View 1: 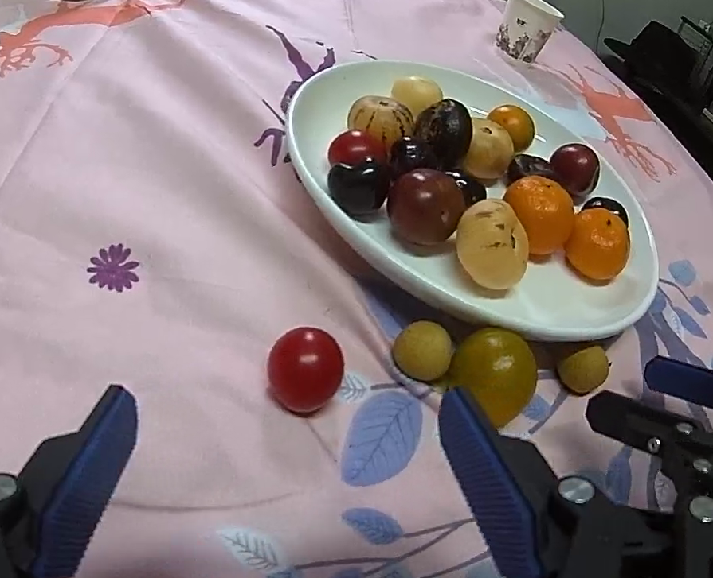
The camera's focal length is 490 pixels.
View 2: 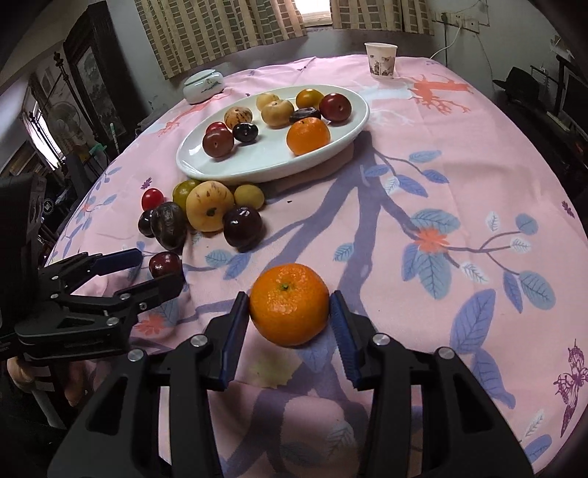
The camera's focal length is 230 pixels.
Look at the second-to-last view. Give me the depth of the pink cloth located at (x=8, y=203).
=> That's 20.9cm.
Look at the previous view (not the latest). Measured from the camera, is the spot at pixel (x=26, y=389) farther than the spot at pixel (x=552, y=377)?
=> No.
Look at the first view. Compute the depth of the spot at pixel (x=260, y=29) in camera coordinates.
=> 39.4cm.
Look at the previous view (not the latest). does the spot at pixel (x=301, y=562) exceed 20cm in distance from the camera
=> No.
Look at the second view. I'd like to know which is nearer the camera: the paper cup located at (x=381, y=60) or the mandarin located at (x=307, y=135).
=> The mandarin sits closer.
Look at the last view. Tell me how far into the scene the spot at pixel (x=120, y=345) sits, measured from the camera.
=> It's roughly 8.4cm from the lens.
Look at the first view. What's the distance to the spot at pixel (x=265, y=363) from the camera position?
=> Approximately 20.0cm.
